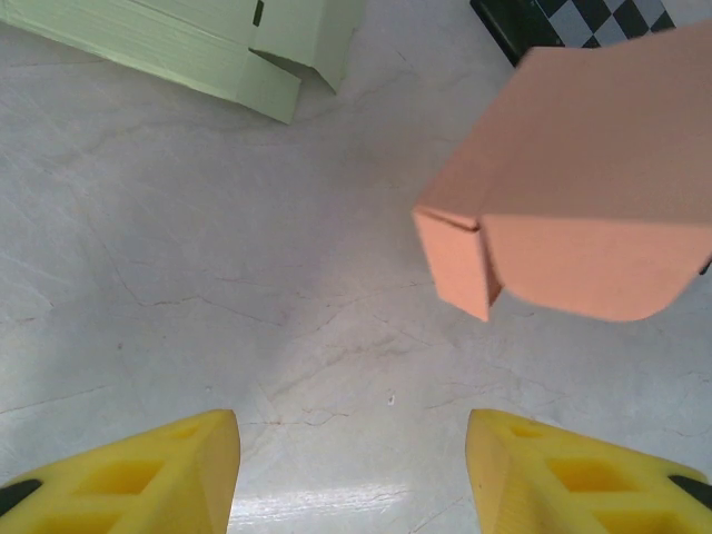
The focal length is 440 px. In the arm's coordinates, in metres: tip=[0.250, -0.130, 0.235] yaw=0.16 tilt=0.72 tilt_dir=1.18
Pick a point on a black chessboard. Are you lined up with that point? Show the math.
Black chessboard: pixel (523, 25)
Going straight down, the gripper lands at: (213, 364)
Error right in the picture ~ 0.249 m
Error up in the picture ~ 0.289 m
Picture right, in the arm's axes = (cos(yaw), sin(yaw)) = (cos(0.16), sin(0.16)) = (0.987, 0.159)
Picture up, in the arm's axes = (-sin(yaw), cos(yaw)) = (-0.159, 0.987)
Move = error right * picture right + error up * picture up = 0.249 * (0.987, 0.159) + 0.289 * (-0.159, 0.987) = (0.200, 0.325) m
New position = tip + move = (0.250, -0.130) + (0.200, 0.325) = (0.450, 0.195) m
Length of the move = sqrt(0.200**2 + 0.325**2) = 0.382 m
Lined up (within 0.02 m)? 0.382 >= 0.02, so no
